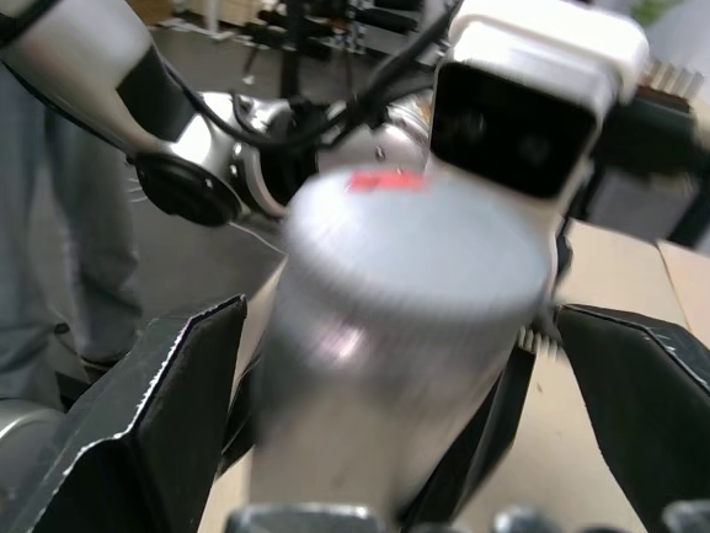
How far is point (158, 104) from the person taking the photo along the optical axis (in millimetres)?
282

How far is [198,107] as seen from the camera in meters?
0.292

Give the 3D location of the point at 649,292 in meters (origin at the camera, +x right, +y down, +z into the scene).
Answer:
(0.322, 0.028, 0.527)

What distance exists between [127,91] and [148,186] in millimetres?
57

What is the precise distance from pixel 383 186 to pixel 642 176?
0.225 ft

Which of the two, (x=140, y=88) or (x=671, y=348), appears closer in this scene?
(x=671, y=348)

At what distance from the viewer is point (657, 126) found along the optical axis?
0.112 m

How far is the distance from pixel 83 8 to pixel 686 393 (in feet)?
0.948

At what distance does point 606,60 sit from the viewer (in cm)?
10.3

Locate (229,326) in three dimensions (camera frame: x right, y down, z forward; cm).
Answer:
(-2.2, 1.1, 8.5)

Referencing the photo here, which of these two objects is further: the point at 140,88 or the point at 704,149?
the point at 140,88

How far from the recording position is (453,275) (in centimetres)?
7.9

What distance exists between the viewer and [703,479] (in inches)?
2.48

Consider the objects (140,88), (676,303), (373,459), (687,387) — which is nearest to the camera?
(687,387)

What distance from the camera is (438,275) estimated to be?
0.078m

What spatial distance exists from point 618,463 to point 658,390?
1.8 cm

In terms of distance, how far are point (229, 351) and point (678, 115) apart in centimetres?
11.1

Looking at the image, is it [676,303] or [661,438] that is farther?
[676,303]

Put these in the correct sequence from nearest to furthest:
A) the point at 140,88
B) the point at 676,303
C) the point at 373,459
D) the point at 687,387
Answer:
the point at 687,387
the point at 373,459
the point at 140,88
the point at 676,303

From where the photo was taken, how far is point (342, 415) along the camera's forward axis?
88 mm

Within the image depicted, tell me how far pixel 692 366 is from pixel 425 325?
38 millimetres

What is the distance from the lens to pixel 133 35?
0.265m

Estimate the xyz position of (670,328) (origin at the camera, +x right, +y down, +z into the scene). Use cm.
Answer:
(5.0, 1.0, 7.6)
